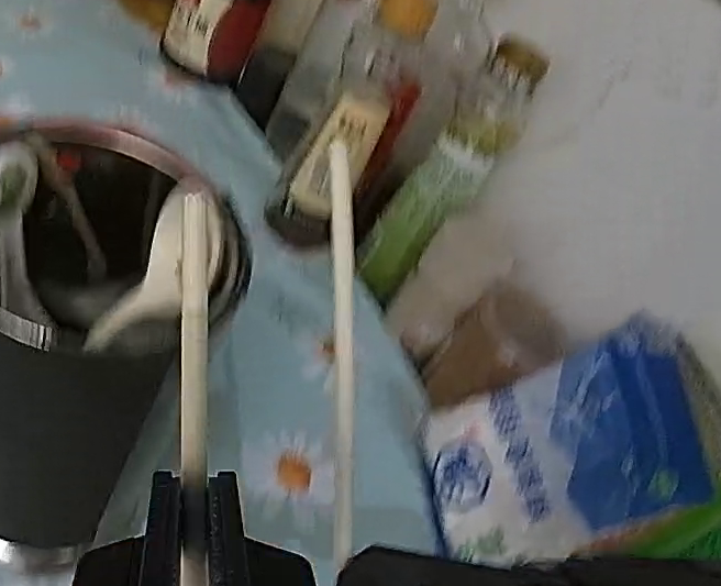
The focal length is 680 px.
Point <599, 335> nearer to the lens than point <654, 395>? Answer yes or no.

No.

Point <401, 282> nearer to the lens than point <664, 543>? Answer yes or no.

No.

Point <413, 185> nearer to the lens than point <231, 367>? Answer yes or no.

No.

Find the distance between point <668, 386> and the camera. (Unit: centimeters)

35.5 centimetres.

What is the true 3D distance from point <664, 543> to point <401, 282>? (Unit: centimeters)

About 24.6 centimetres.

